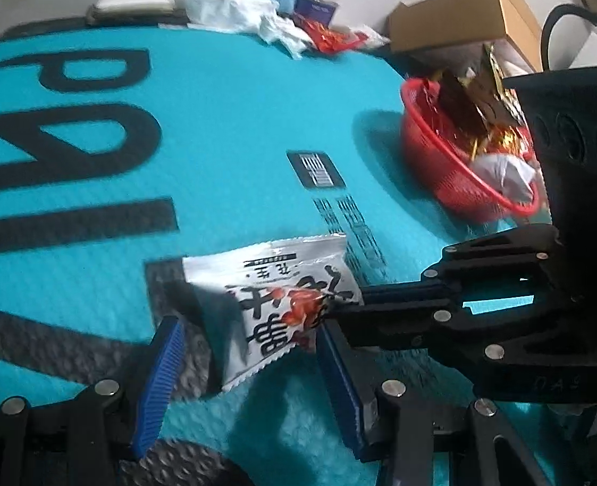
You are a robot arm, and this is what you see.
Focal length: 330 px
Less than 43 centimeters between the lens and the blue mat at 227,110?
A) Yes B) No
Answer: A) Yes
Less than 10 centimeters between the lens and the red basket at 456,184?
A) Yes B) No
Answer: B) No
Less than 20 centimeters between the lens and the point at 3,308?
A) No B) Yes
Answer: B) Yes
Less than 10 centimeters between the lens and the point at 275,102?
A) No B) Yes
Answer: A) No
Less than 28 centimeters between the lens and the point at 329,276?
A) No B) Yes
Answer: B) Yes
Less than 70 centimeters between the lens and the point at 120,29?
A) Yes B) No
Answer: A) Yes
